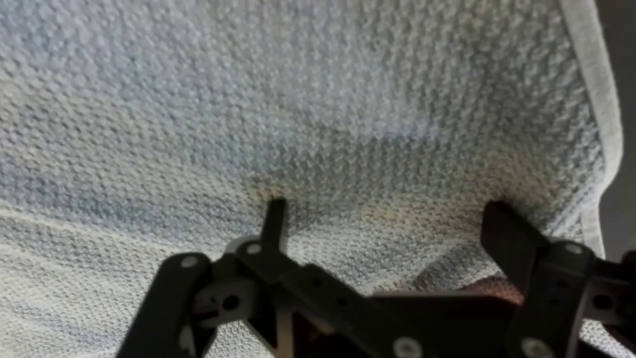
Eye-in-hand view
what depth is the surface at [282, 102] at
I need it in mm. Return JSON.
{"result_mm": 121}

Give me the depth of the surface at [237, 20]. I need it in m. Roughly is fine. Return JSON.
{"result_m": 0.11}

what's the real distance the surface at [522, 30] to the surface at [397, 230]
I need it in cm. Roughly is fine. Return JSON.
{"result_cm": 9}

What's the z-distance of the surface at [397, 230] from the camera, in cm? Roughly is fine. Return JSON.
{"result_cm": 16}

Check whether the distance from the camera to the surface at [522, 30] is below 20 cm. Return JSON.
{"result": true}

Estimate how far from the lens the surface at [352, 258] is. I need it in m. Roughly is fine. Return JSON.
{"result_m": 0.17}

